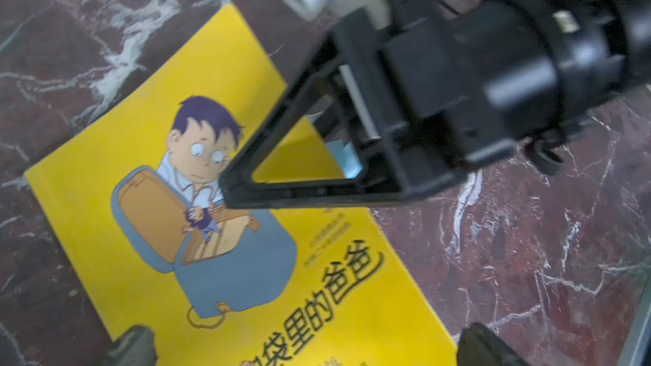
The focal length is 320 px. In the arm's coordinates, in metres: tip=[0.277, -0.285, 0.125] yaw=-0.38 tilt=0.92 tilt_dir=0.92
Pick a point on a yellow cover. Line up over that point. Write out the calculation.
Yellow cover: at (304, 344)
Going straight down, the gripper lands at: (262, 324)
Gap right in the picture ≈ 0.018 m
Gap up in the picture ≈ -0.007 m
Picture right, in the arm's axes = (cos(yaw), sin(yaw)) = (cos(-0.38), sin(-0.38)) = (0.929, -0.371)
Picture up, in the arm's axes = (-sin(yaw), cos(yaw)) = (0.371, 0.929)
Move = gap right × picture right + gap up × picture up = 0.018 × (0.929, -0.371) + (-0.007) × (0.371, 0.929) = (0.014, -0.013) m
Target = tip + move = (0.277, -0.285) + (0.014, -0.013) = (0.291, -0.298) m
Length of the move = √(0.014² + (-0.013)²) = 0.019 m
Lined up before the move (within 0.02 m)? 0.019 < 0.02, so yes
